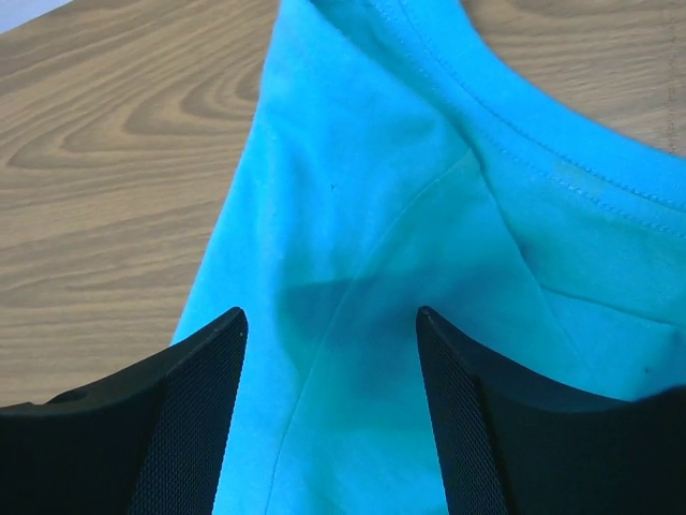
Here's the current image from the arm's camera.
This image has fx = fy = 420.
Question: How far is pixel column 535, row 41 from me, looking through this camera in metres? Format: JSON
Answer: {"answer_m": 0.132}

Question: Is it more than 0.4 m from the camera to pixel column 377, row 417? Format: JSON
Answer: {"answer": false}

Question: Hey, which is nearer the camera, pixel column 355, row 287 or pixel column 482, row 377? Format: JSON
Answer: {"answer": "pixel column 482, row 377"}

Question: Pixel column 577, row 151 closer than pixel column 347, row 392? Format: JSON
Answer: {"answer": true}

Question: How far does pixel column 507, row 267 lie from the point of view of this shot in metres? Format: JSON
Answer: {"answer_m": 0.142}

